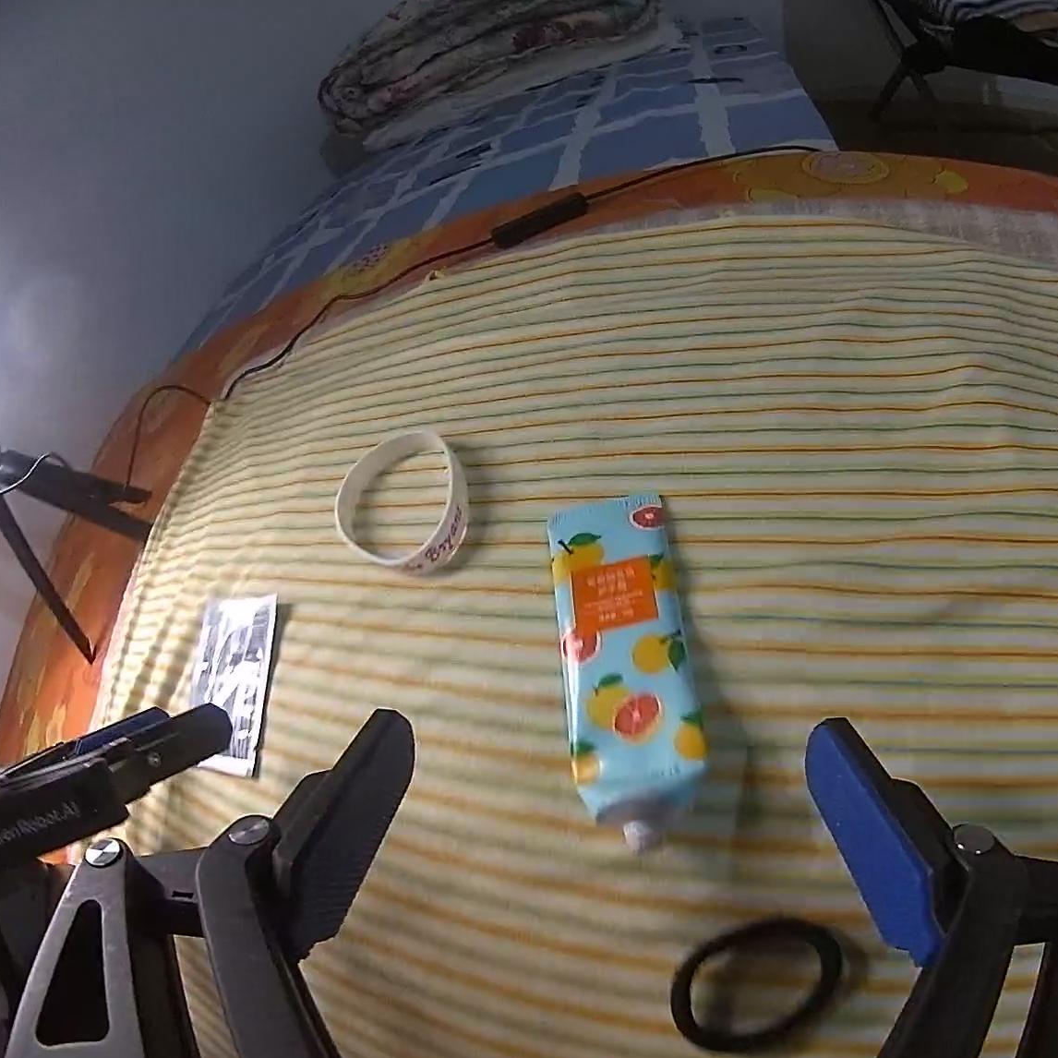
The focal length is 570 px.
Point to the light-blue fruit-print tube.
625,663

